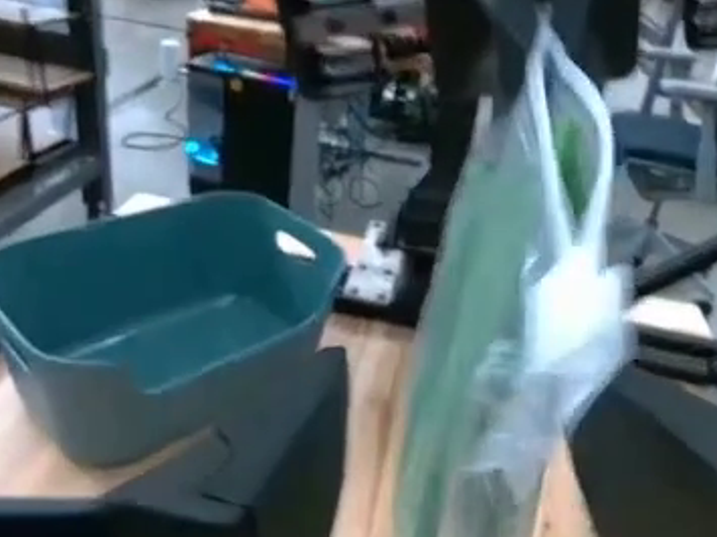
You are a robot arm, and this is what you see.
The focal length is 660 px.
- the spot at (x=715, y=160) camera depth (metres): 2.239
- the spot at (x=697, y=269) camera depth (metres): 0.639
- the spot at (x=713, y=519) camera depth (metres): 0.062
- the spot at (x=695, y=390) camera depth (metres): 0.687
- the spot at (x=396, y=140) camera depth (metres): 3.590
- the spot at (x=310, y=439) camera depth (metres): 0.076
